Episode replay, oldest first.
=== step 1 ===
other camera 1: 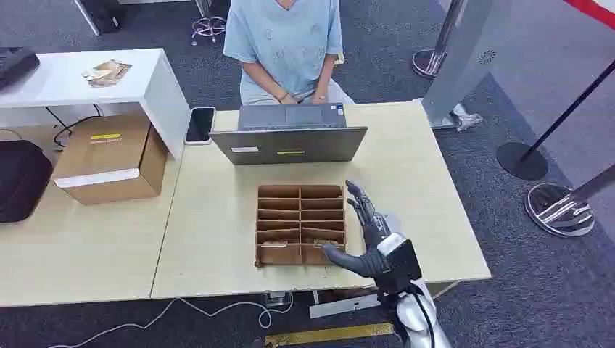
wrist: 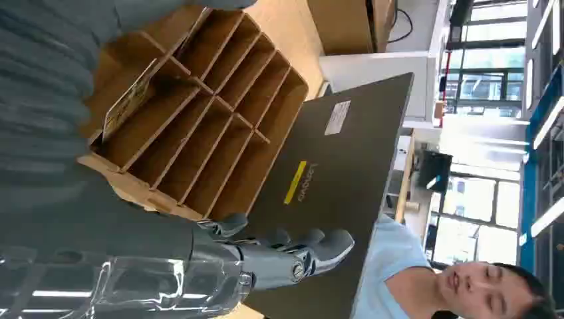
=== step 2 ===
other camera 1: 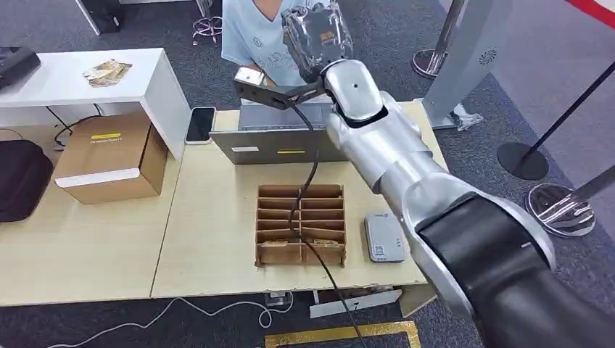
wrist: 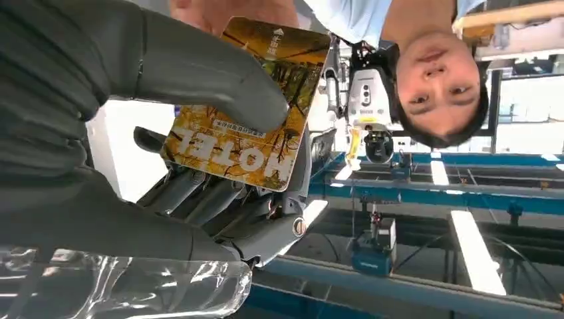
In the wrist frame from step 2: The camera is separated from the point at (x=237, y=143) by 119 mm.
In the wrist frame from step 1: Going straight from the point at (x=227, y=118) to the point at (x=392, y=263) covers 677 mm.
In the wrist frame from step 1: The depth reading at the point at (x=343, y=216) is 336 mm.
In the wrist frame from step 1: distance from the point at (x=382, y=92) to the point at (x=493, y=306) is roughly 557 mm
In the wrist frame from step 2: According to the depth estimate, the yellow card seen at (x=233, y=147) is 119 mm from the camera.
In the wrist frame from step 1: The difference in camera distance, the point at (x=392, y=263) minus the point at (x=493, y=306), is 150 mm.
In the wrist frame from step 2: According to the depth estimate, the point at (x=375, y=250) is 2092 mm from the camera.
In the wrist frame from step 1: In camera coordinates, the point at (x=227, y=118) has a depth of 280 mm.
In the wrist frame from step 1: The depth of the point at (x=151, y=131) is 235 mm.
